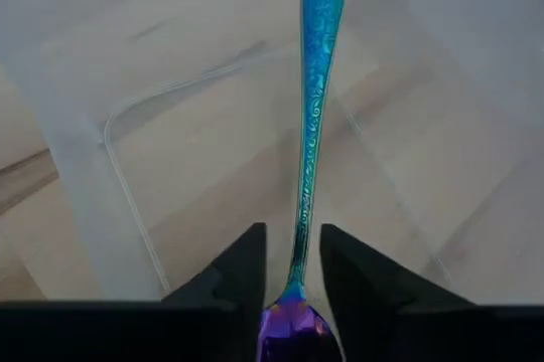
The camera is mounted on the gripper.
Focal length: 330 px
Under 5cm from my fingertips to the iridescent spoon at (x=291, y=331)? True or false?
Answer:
True
